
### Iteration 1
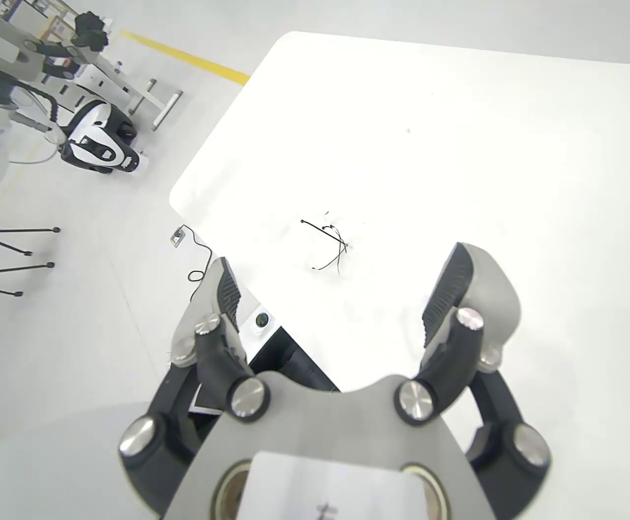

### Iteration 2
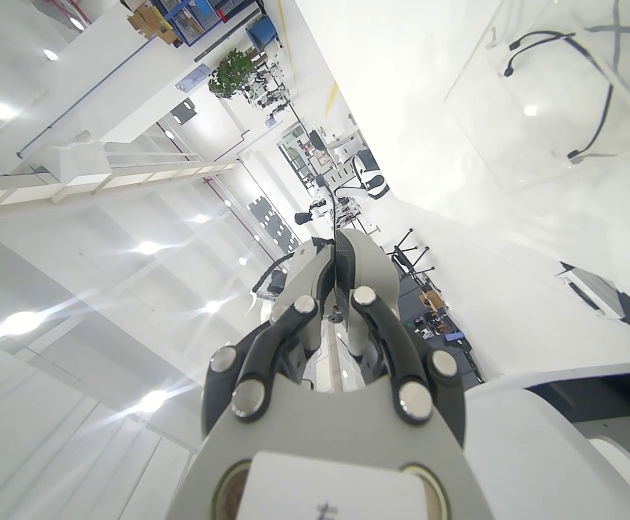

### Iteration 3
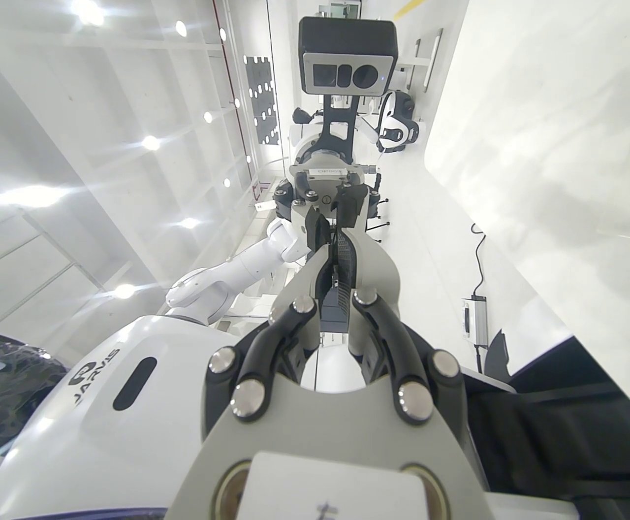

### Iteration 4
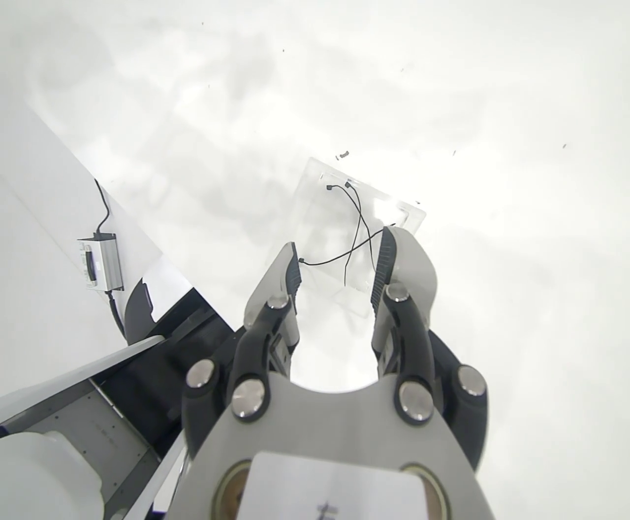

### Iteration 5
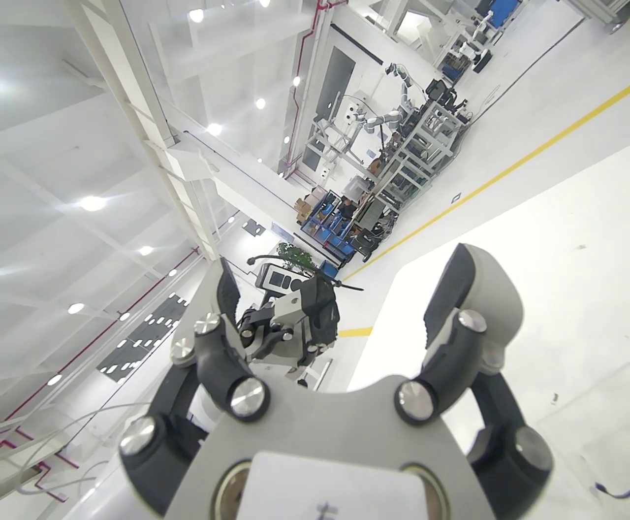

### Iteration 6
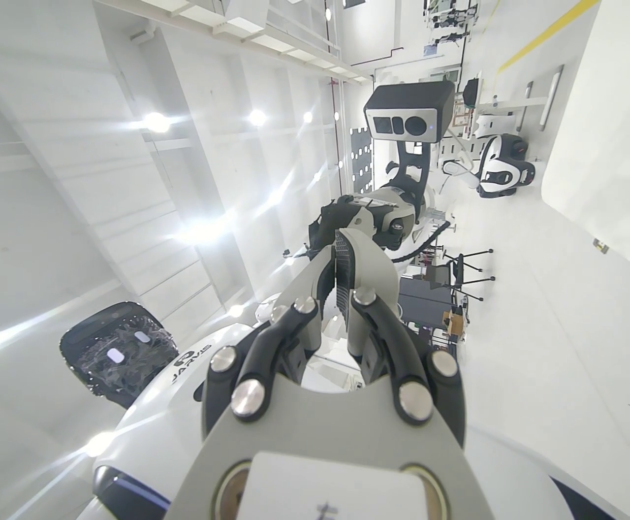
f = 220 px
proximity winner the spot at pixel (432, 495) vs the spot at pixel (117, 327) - The spot at pixel (432, 495)
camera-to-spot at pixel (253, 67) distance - 148 inches
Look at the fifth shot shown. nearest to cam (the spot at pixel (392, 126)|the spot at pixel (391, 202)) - The spot at pixel (392, 126)
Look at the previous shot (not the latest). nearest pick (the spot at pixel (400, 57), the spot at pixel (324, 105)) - The spot at pixel (400, 57)
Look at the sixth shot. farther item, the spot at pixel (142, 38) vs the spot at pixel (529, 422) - The spot at pixel (142, 38)
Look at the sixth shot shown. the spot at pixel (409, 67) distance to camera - 235 inches
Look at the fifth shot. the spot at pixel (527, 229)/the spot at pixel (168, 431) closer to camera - The spot at pixel (168, 431)
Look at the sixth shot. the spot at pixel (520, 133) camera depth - 98 inches
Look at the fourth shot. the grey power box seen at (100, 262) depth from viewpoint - 40 inches
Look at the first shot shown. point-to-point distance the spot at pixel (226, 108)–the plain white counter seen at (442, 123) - 80 inches
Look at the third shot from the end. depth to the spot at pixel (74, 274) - 45 inches
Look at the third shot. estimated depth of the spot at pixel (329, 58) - 6 inches
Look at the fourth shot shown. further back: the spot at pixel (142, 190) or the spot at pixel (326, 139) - The spot at pixel (142, 190)
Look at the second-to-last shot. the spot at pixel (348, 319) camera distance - 123 inches
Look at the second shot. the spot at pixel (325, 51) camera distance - 19 inches
